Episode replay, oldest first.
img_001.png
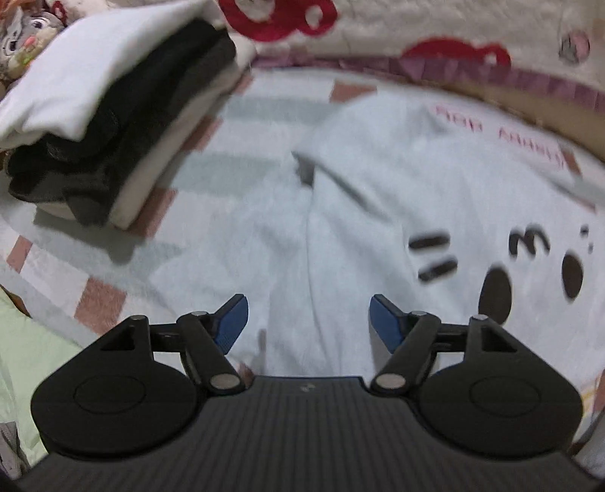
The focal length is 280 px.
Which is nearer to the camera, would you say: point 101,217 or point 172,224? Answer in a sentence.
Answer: From the camera's viewpoint, the closer of point 101,217 and point 172,224 is point 101,217.
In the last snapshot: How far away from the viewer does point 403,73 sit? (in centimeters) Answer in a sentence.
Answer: Point 403,73 sits 39.0 centimeters from the camera.
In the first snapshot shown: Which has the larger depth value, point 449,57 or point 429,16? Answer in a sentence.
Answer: Comparing point 429,16 and point 449,57, the more distant object is point 449,57.
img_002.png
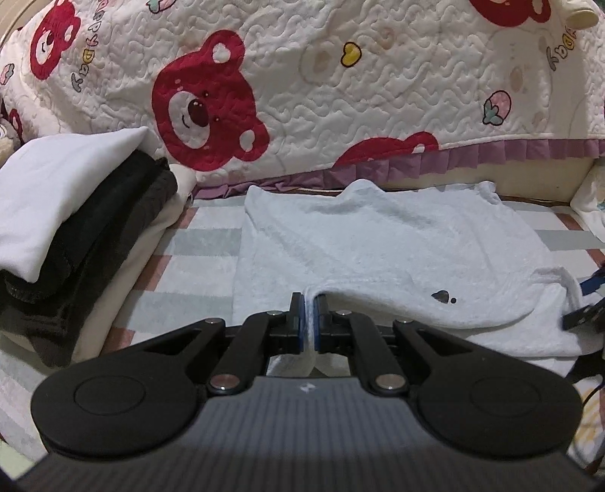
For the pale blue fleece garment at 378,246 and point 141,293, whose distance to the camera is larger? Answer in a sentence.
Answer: Of the pale blue fleece garment at 378,246 and point 141,293, the one farther from the camera is the pale blue fleece garment at 378,246.
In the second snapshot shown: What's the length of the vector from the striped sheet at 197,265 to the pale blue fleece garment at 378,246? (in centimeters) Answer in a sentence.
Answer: The actual distance between the striped sheet at 197,265 and the pale blue fleece garment at 378,246 is close to 24.8 centimeters.
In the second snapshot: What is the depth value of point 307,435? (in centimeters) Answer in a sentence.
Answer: The z-distance from the camera to point 307,435 is 4.5 centimeters.
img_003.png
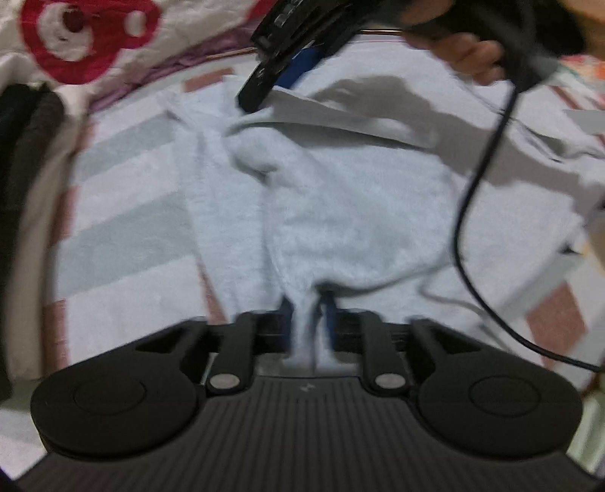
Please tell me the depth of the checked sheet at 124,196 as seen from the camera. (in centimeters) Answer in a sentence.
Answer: The scene depth at the checked sheet at 124,196 is 22.4 centimeters.
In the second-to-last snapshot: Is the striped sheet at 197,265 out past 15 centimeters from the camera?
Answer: yes
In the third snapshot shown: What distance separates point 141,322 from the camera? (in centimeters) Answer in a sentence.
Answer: Point 141,322 has a depth from the camera of 17.0 centimeters.
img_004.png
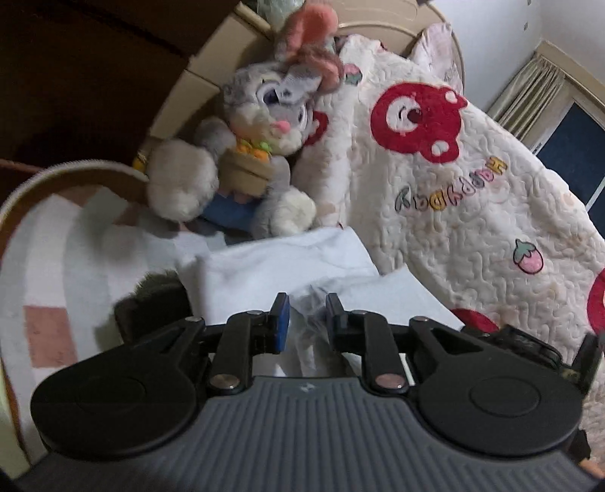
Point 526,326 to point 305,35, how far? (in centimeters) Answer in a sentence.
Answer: The real-world distance between point 526,326 and point 305,35 is approximately 66.4 centimeters.
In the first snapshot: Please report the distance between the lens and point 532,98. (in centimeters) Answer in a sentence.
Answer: The photo places point 532,98 at a depth of 32.5 centimeters.
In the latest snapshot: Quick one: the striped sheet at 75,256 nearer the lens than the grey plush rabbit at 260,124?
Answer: yes
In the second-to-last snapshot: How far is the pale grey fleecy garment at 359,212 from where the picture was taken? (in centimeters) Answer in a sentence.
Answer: The pale grey fleecy garment at 359,212 lies at roughly 18.5 centimeters from the camera.
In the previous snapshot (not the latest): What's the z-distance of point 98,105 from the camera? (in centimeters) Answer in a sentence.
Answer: Seen from the camera, point 98,105 lies at a depth of 31.1 centimeters.
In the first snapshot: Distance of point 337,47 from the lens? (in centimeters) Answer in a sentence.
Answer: From the lens, point 337,47 is about 38.3 centimeters away.
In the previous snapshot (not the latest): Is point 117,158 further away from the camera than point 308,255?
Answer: yes
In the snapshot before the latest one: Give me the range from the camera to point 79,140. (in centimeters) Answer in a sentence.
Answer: By my estimate, point 79,140 is 27.8 centimeters from the camera.
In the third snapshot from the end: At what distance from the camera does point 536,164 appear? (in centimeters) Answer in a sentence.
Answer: The z-distance from the camera to point 536,164 is 43.7 centimeters.
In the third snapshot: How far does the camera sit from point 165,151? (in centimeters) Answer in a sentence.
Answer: The range from the camera to point 165,151 is 24.7 centimeters.
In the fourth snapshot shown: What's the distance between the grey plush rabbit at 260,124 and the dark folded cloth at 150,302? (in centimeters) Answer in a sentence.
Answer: As the crow flies, the grey plush rabbit at 260,124 to the dark folded cloth at 150,302 is 33.2 centimeters.
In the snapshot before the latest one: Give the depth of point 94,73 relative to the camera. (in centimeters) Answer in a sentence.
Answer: Looking through the camera, point 94,73 is about 28.3 centimeters away.
